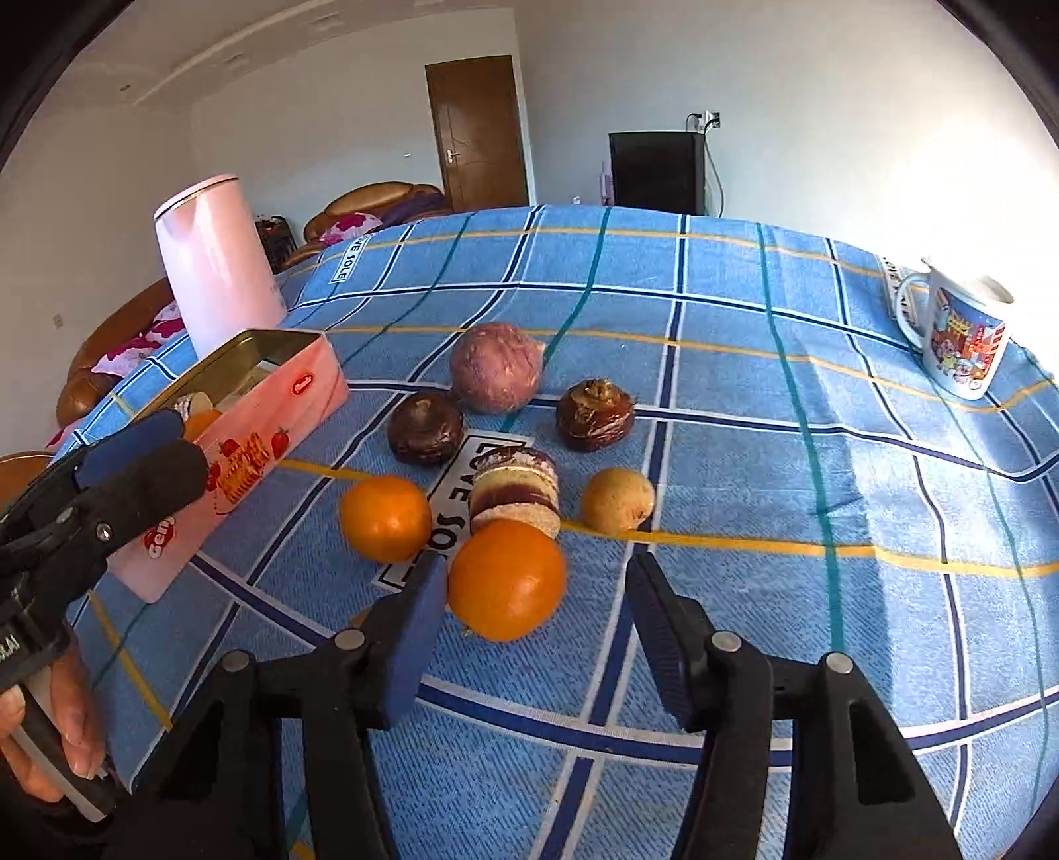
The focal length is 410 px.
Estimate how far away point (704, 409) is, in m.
0.202
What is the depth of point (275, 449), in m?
0.206
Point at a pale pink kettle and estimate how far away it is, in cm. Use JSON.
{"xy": [222, 282], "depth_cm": 32.5}
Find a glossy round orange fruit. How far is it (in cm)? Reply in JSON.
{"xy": [509, 574], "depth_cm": 11.2}
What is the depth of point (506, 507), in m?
0.133
